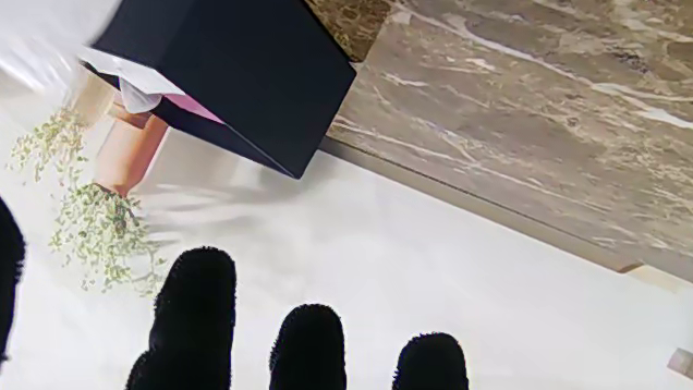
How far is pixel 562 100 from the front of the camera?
29.6cm

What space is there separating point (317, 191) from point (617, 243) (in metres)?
0.304

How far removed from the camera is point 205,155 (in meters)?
0.717

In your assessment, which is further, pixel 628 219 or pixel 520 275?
pixel 520 275

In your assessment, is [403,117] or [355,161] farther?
[355,161]

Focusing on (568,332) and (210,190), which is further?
(210,190)

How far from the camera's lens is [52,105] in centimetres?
81.4

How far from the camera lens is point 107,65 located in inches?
12.84

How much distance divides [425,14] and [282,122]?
98 millimetres

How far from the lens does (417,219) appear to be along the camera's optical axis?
2.082 feet

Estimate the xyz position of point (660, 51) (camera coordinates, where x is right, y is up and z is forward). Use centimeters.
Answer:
(10.4, 4.7, 23.0)

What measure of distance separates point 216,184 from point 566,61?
0.503 metres

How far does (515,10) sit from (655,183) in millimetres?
144

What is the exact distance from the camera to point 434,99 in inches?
14.57

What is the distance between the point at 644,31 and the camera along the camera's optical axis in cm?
22.2

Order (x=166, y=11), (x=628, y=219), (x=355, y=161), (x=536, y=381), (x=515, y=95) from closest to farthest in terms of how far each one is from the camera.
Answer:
(x=166, y=11)
(x=515, y=95)
(x=628, y=219)
(x=536, y=381)
(x=355, y=161)

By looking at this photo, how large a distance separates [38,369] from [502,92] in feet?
2.175

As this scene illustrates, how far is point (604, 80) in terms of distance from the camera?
26.4 centimetres

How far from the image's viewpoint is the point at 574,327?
0.568 metres

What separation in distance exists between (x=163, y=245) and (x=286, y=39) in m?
0.449

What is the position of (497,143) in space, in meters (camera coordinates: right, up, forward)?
(0.088, 0.030, 0.389)

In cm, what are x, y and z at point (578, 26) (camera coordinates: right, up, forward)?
(8.0, 5.9, 23.7)

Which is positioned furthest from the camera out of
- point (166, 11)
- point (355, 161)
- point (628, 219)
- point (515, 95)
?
point (355, 161)
